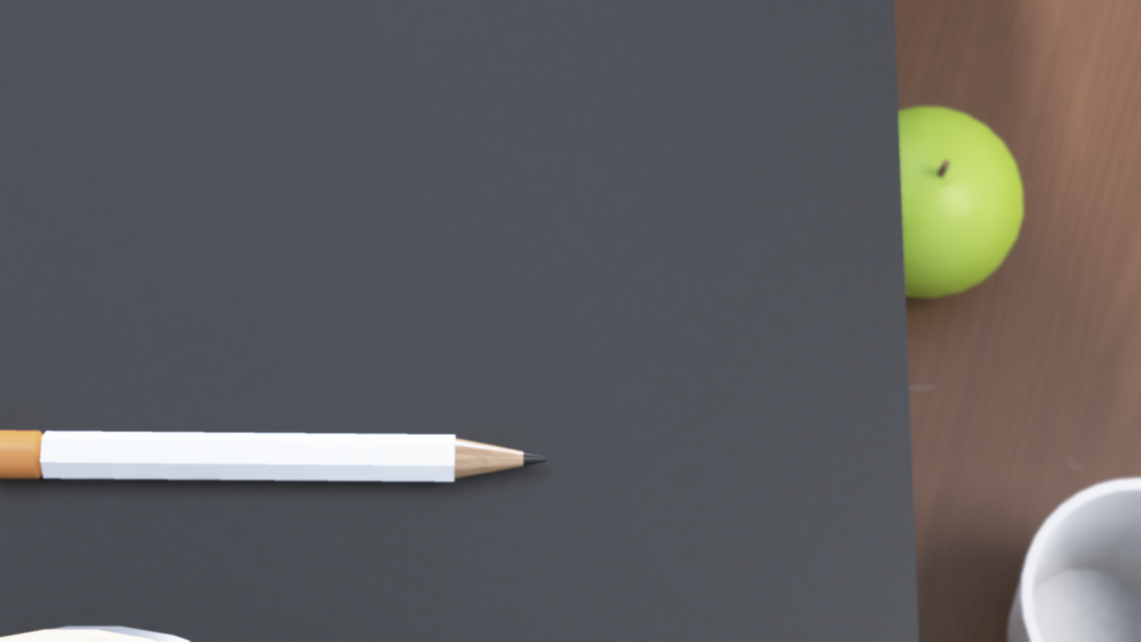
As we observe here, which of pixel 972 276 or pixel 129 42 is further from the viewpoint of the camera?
pixel 972 276

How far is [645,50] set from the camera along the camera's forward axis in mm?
441

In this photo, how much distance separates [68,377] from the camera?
423 mm

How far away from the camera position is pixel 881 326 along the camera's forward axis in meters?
0.429

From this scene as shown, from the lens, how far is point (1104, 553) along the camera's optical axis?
0.798m

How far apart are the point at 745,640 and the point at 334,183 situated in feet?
0.339

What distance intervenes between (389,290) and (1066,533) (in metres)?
0.390

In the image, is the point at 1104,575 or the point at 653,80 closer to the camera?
the point at 653,80

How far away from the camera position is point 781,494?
42.0 cm

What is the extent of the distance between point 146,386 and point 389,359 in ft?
0.132

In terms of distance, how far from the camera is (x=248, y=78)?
43.8cm

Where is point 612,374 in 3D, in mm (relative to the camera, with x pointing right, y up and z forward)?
(7, -9, 425)

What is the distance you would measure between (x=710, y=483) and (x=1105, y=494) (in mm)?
353

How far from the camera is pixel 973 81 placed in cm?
86.2

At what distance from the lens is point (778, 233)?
0.433 metres

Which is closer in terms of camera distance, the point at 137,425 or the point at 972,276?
the point at 137,425

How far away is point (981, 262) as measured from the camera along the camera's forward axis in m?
0.802

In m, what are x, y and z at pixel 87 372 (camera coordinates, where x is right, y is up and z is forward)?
(-0.080, -0.008, 0.423)

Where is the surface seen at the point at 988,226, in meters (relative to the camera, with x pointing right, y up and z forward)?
(0.130, 0.029, 0.796)

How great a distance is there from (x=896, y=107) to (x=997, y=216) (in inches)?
14.42

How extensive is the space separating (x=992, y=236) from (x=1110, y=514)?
95 millimetres
